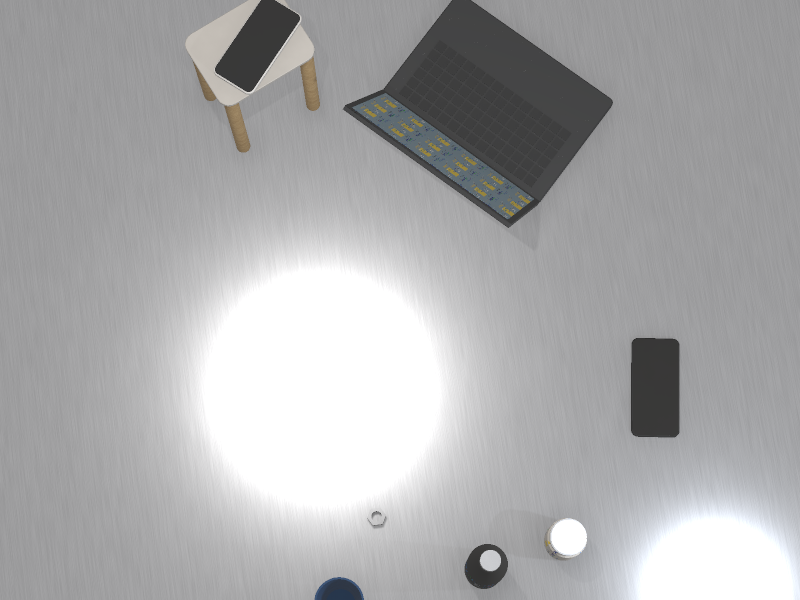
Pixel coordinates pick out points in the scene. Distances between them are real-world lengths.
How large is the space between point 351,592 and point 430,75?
83.6 centimetres

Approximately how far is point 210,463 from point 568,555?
577 mm

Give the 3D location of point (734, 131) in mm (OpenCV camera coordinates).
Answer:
(540, -272, 3214)

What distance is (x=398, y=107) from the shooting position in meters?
3.177

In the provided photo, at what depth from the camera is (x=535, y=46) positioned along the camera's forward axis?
322.8cm

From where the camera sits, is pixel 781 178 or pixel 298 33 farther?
pixel 781 178

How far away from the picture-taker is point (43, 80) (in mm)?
3229

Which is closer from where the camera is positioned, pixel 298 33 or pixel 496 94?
pixel 298 33

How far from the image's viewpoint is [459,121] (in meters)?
3.203

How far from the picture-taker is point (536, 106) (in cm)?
320.9

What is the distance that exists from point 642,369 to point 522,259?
10.16 inches

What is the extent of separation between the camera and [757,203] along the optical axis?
10.470 feet

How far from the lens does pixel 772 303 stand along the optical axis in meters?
3.160

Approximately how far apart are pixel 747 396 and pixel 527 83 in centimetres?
61.2

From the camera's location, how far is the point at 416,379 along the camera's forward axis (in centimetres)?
313.7

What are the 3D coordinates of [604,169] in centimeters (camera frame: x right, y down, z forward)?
(32.9, -21.0, 320.2)
